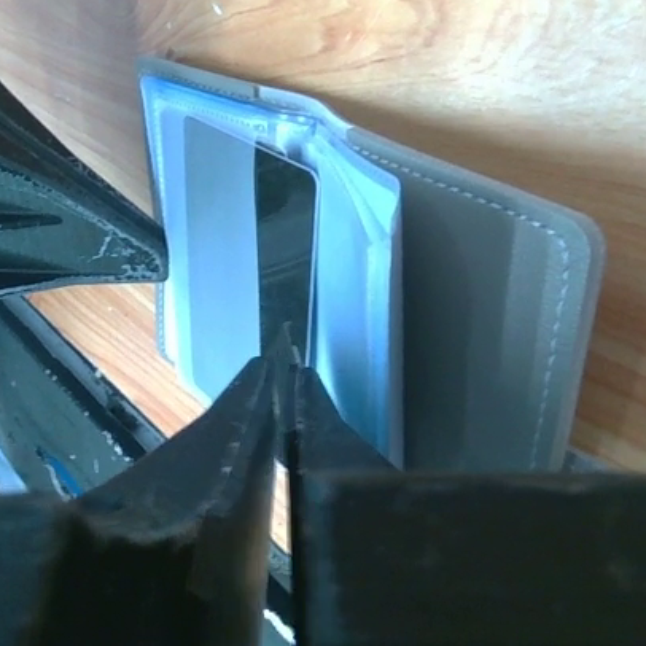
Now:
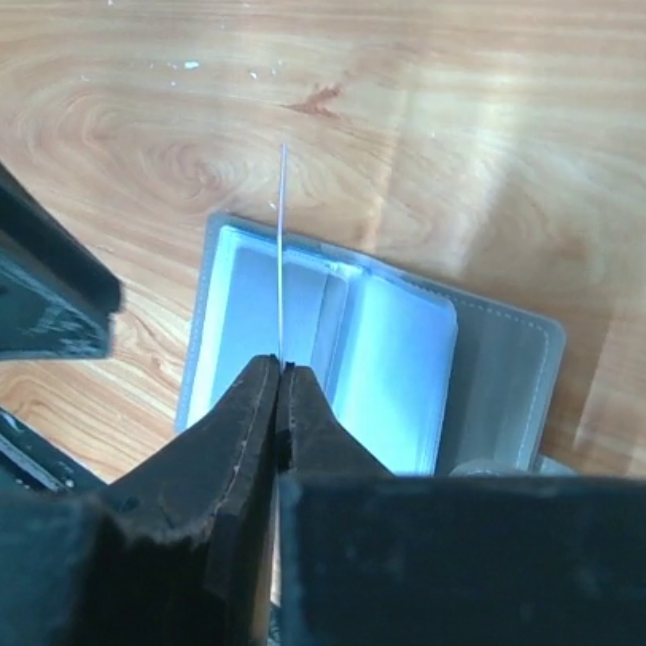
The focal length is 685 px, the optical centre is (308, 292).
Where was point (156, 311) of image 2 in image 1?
[124, 181]
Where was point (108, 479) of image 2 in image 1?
[113, 380]
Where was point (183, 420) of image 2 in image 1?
[161, 321]
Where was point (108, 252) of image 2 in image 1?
[66, 102]
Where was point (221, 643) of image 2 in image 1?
on the gripper
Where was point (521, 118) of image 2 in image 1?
out of view
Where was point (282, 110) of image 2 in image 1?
out of view
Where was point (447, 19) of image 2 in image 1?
out of view
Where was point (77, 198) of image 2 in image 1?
[28, 33]
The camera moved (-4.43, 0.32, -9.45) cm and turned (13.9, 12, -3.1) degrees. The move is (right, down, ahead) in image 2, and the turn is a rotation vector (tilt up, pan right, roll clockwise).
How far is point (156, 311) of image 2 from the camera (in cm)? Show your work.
Match in image 1: (124, 181)
Lens distortion: small
Corrected for the turn = (124, 181) rotated by (-13.9, -12, 3.1) degrees = (-36, 332)
Disparity in x = -36 - 156 = -192 px
Pixels from centre = -36 - 308 = -344 px
Depth = (focal length × move right - pixels from centre × move ahead) / disparity = (685 × (-4.43) - (-344) × (-9.45)) / (-192) = (-3034.55 - 3250.8) / (-192) = -6285.35 / (-192) = 32.7 cm
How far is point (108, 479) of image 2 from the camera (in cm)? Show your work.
Match in image 1: (113, 380)
Lens distortion: small
Corrected for the turn = (113, 380) rotated by (-13.9, -12, 3.1) degrees = (-85, 558)
Disparity in x = -85 - 108 = -193 px
Pixels from centre = -85 - 308 = -393 px
Depth = (focal length × move right - pixels from centre × move ahead) / disparity = (685 × (-4.43) - (-393) × (-9.45)) / (-193) = (-3034.55 - 3713.85) / (-193) = -6748.4 / (-193) = 35.0 cm
